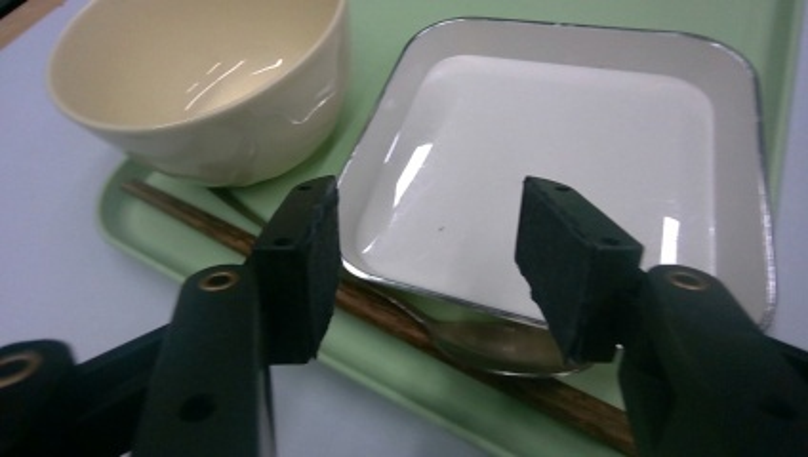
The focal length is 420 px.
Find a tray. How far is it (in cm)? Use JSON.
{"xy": [753, 23], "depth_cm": 21.3}
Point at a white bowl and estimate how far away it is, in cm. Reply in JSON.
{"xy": [201, 80], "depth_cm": 22.8}
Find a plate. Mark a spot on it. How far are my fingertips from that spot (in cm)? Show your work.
Where the fingertips would meet: pixel (422, 210), depth: about 10.8 cm
Plate: pixel (612, 111), depth: about 19.7 cm
Ahead = object depth - fingertip depth = 19.7 - 10.8 = 8.9 cm
Right of the fingertips: about 9.5 cm
Down from the fingertips: about -5.2 cm
Total distance = sqrt(ahead^2 + right^2 + down^2) = sqrt(8.9^2 + 9.5^2 + (-5.2)^2) = 14.0 cm
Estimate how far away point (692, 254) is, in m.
0.155
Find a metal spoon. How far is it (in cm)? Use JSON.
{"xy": [500, 347], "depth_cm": 13.0}
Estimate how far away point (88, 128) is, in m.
0.146
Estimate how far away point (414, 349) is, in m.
0.148
